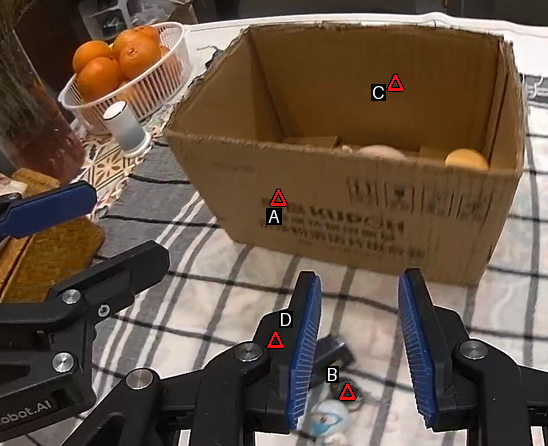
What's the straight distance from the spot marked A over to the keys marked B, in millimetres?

148 millimeters

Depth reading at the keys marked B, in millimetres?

246 millimeters

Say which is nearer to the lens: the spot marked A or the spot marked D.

the spot marked D

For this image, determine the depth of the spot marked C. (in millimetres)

292 millimeters

